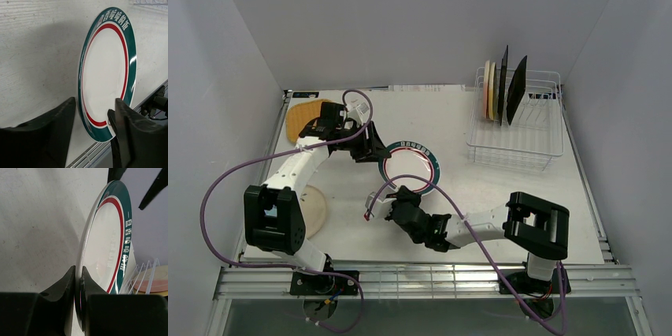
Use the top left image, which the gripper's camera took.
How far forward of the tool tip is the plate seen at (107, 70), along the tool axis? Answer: 8.7cm
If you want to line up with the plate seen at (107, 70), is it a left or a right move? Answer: right
